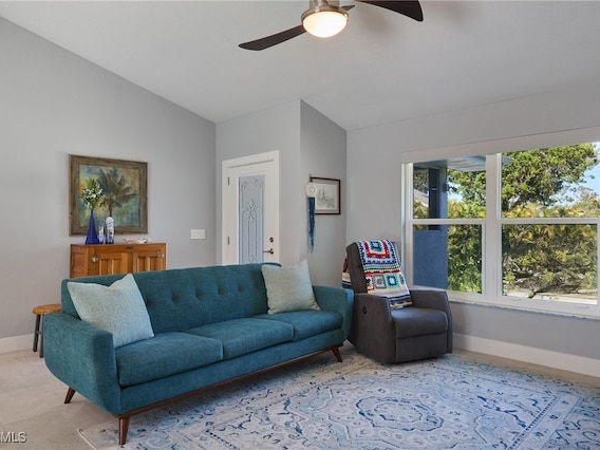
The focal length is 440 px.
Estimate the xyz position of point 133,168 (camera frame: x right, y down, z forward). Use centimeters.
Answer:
(-191, -65, 504)

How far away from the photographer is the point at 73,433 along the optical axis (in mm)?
2505

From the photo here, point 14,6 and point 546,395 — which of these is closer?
point 546,395

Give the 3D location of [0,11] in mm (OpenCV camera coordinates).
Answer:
(-2747, -1962, 3998)

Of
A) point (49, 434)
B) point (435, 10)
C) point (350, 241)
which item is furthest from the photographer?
point (350, 241)

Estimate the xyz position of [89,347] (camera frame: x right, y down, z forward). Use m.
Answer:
(-1.12, 0.65, 2.32)

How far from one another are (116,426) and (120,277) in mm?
987

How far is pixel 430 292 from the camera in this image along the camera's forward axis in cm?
411

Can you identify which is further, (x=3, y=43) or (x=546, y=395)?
(x=3, y=43)

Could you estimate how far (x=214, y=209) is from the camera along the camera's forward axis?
5819 millimetres

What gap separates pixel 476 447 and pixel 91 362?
6.93 ft

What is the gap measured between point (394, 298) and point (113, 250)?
9.25 ft

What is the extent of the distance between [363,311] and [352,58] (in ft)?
7.26

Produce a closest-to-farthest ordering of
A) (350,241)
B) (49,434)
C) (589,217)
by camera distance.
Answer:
(49,434) → (589,217) → (350,241)

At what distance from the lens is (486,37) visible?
3.26m

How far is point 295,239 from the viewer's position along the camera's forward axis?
4734 millimetres

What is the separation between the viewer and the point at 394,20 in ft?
10.8

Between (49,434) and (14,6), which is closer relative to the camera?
(49,434)

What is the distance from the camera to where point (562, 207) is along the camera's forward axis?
383 cm

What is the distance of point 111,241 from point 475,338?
3.80m

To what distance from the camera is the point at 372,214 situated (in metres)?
4.99

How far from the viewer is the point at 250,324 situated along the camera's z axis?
324 cm

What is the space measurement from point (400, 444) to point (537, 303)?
219 centimetres
